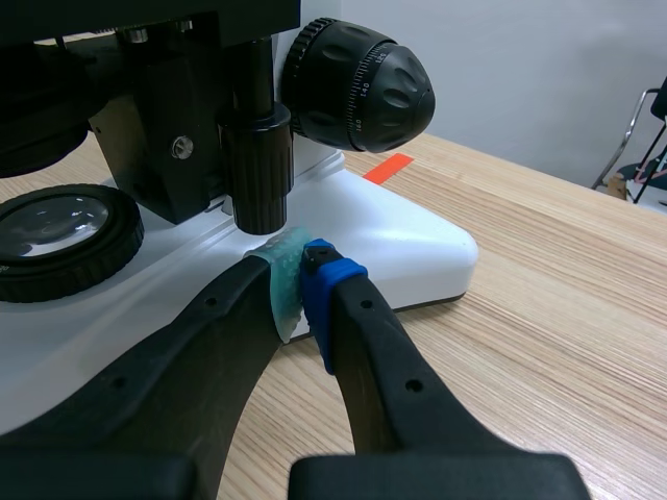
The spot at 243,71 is 15 centimeters above the work surface.
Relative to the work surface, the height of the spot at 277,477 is 0 centimeters.
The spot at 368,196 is 6 centimeters above the work surface.
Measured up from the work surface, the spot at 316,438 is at 0 centimeters.
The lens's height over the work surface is 19 centimeters.
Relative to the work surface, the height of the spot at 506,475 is 14 centimeters.
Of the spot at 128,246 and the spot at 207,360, the spot at 207,360 is higher.
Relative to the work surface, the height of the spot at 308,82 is 13 centimeters.
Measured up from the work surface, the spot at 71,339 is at 6 centimeters.
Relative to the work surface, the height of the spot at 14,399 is 5 centimeters.
